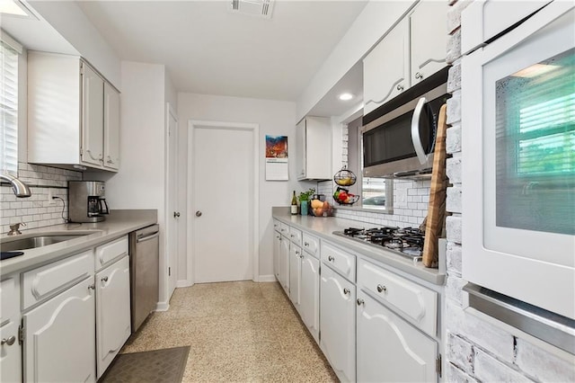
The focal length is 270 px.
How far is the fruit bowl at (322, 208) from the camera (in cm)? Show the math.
Edge pixels: (310, 208), (332, 208)
Physical size ≈ 26.6 cm
Apparent size = 332 − 310 = 22 px
Depth = focal length × physical size ÷ apparent size = 270 × 26.6 ÷ 22 = 326.5 cm
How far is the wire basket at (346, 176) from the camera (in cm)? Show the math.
Edge pixels: (333, 177), (356, 177)
Physical size ≈ 24.6 cm
Apparent size = 356 − 333 = 23 px
Depth = focal length × physical size ÷ apparent size = 270 × 24.6 ÷ 23 = 288.8 cm
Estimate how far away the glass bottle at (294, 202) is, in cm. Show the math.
Edge pixels: (294, 190), (294, 214)
Physical size ≈ 31.5 cm
Apparent size = 214 − 190 = 24 px
Depth = focal length × physical size ÷ apparent size = 270 × 31.5 ÷ 24 = 354.4 cm
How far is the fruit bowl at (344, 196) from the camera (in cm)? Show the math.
Edge pixels: (334, 191), (356, 202)
Physical size ≈ 26.4 cm
Apparent size = √((356 − 334)² + (202 − 191)²) = 25 px
Depth = focal length × physical size ÷ apparent size = 270 × 26.4 ÷ 25 = 285.1 cm
